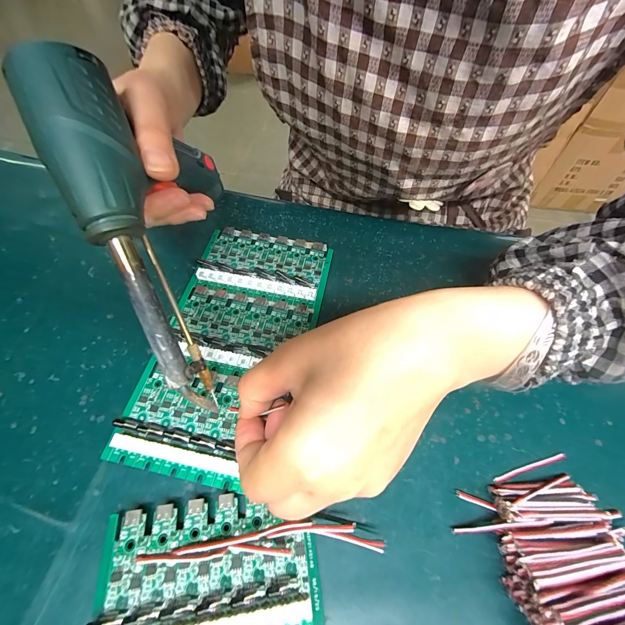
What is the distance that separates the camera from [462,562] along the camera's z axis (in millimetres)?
158

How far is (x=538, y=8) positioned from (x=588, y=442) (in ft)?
0.770

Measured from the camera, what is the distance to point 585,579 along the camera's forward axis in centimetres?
13.9

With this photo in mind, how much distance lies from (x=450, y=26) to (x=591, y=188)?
1.455m

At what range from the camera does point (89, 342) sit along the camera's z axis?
8.58 inches

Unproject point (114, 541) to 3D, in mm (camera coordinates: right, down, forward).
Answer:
(-102, 118, 155)

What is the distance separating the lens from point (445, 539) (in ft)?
0.534

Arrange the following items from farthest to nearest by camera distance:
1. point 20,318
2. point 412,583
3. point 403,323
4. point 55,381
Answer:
point 20,318, point 55,381, point 412,583, point 403,323

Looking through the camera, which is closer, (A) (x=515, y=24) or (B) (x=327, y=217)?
(A) (x=515, y=24)

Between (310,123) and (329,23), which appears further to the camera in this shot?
(310,123)

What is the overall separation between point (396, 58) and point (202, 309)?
0.680 ft

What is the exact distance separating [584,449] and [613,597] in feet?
0.244

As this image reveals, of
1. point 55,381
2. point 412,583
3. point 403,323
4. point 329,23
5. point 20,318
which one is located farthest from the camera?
point 20,318

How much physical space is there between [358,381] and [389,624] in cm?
12.5

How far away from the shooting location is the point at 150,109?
17.0 centimetres

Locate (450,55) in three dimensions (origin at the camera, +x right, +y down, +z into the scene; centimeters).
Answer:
(7.7, -14.3, 16.8)

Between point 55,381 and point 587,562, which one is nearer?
point 587,562

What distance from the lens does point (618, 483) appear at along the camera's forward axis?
17.6cm

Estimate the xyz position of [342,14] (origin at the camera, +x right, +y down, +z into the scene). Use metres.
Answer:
(0.017, -0.172, 0.175)

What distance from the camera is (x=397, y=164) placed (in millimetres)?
228

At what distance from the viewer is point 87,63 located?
0.143 m

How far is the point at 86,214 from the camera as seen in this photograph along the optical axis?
0.141 m

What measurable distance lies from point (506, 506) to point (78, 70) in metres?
0.303
